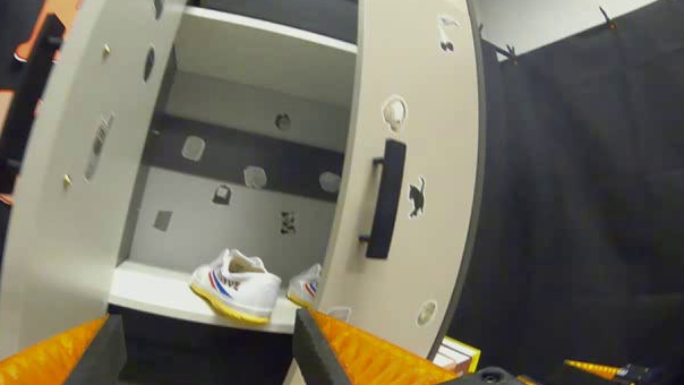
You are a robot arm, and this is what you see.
Which sits further from the lens, the surface at (x=44, y=314) or the shoe cabinet located at (x=266, y=78)? the shoe cabinet located at (x=266, y=78)
Which sits further from the lens, the surface at (x=160, y=300) or the surface at (x=60, y=3)? the surface at (x=60, y=3)
Which sits further from the lens, the surface at (x=452, y=351) or the surface at (x=344, y=354)? the surface at (x=452, y=351)
Which sits further from the lens, the surface at (x=396, y=354) or the surface at (x=507, y=130)? the surface at (x=507, y=130)
